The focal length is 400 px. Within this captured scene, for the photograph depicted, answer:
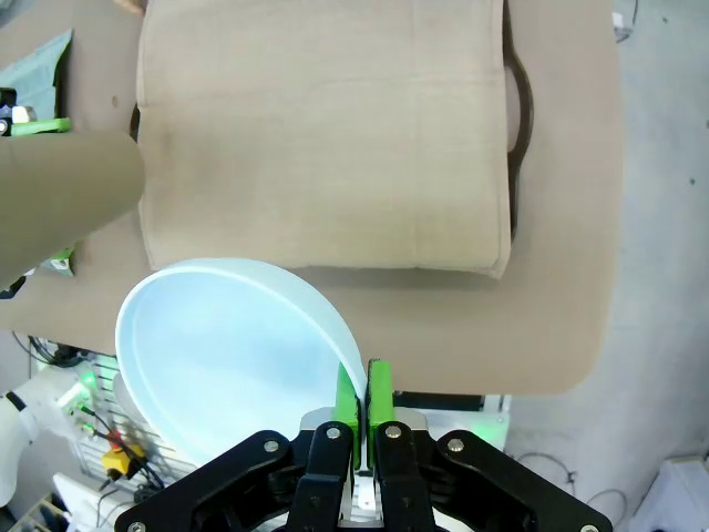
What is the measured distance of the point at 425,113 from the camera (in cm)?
35.8

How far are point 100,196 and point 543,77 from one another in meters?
0.391

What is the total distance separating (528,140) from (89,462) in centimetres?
120.5

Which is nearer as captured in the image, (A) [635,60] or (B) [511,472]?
(B) [511,472]

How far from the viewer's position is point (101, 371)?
730mm

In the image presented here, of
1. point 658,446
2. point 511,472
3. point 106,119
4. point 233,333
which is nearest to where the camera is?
point 511,472

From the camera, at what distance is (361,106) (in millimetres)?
367

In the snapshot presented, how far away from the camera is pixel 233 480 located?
8.8 cm

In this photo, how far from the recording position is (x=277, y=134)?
15.33 inches

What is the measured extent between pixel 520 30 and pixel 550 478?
68.02 inches

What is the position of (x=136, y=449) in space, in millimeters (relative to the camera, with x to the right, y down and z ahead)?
(-500, 398, 765)

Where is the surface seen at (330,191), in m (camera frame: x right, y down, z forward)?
(-0.025, -0.083, 0.393)

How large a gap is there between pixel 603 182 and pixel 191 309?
388 mm

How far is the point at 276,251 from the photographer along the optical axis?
0.411 metres

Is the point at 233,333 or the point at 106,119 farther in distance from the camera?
the point at 106,119

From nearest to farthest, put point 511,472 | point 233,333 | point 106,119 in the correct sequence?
point 511,472, point 233,333, point 106,119

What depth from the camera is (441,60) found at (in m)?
0.342

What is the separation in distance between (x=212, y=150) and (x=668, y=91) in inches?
55.71

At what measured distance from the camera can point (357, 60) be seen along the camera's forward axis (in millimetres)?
355

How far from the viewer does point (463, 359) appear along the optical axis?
0.424 metres

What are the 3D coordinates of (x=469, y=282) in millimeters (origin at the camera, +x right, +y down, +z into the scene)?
(115, 7, 402)

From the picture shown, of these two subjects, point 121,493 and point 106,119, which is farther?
point 121,493

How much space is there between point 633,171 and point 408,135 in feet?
3.702
